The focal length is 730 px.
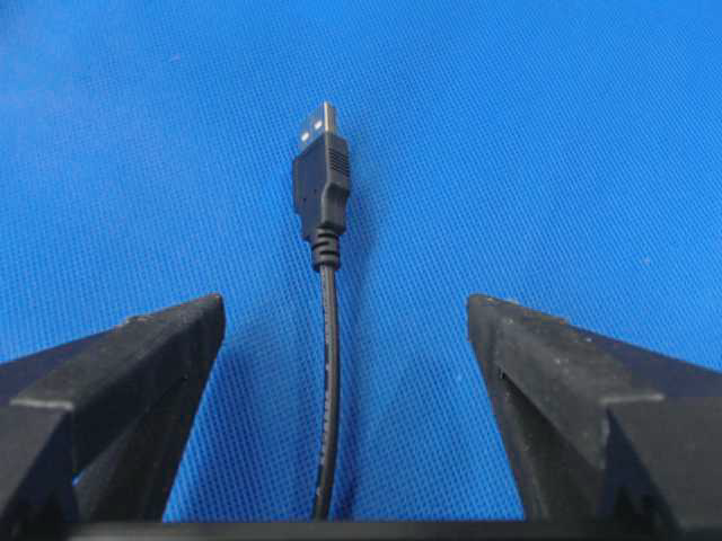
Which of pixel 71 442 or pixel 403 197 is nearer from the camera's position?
pixel 71 442

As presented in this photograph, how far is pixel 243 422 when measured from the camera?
0.552 feet

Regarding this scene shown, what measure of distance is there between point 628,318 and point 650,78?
8.6cm

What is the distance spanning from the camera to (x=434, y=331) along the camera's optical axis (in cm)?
18.3

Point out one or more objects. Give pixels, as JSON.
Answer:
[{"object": "wire", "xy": [328, 373]}]

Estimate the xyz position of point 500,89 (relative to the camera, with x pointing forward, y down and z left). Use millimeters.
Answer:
(221, -58, -43)

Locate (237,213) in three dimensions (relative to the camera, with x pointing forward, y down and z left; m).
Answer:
(0.194, -0.018, 0.031)

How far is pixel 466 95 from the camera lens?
219 mm

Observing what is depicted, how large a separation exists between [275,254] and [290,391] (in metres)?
0.04

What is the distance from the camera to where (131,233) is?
0.19m

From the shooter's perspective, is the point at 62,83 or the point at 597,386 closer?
the point at 597,386

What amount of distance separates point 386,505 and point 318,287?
56 mm

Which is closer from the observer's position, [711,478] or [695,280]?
[711,478]

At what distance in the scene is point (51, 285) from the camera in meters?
0.18

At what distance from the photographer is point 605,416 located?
3.78 inches

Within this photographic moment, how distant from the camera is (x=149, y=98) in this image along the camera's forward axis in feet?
0.69

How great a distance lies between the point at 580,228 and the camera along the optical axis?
0.20 m
